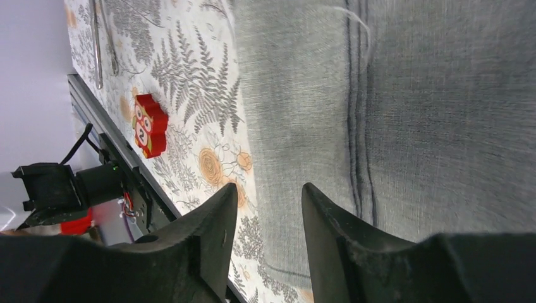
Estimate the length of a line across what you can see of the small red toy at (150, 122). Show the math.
Physical span ≈ 7.6 cm
Edge pixels: (150, 94), (150, 157)
Apparent span = 157 - 94 = 63 px
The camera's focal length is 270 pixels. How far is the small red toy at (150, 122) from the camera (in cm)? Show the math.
Distance from the camera = focal length * physical span / apparent span = 270 * 7.6 / 63 = 32.6 cm
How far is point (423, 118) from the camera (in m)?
0.129
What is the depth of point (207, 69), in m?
0.238
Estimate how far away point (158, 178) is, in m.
0.381
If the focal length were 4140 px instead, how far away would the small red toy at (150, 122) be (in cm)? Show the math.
Distance from the camera = focal length * physical span / apparent span = 4140 * 7.6 / 63 = 499.4 cm
